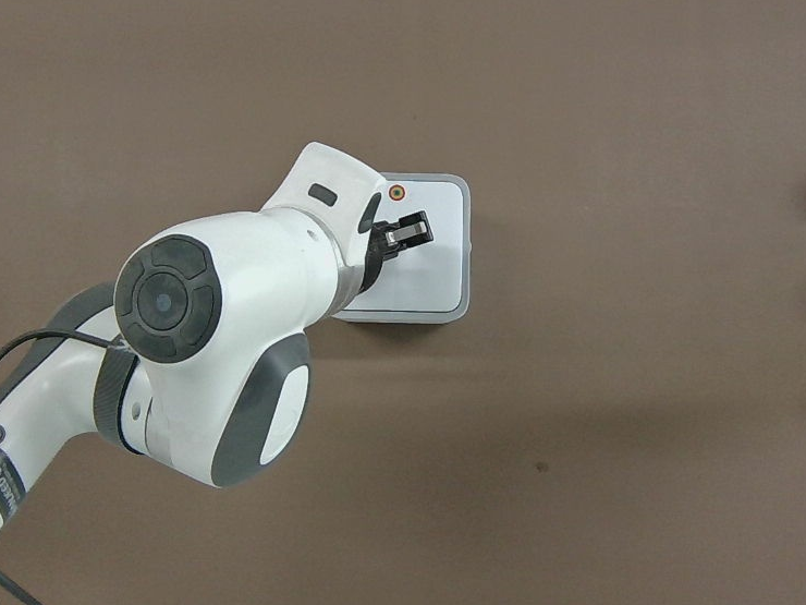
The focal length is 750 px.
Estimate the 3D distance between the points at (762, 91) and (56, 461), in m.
0.856
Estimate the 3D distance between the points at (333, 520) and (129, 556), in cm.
22.8
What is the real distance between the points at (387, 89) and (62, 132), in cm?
39.2
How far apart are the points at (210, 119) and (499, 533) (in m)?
0.589
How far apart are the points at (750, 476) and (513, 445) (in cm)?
27.3
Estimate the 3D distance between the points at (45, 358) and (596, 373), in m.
0.599
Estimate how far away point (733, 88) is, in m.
0.916
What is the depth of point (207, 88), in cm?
90.5
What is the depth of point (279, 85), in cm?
90.5
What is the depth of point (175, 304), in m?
0.381
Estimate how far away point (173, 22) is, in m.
0.922
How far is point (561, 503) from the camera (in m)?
0.848
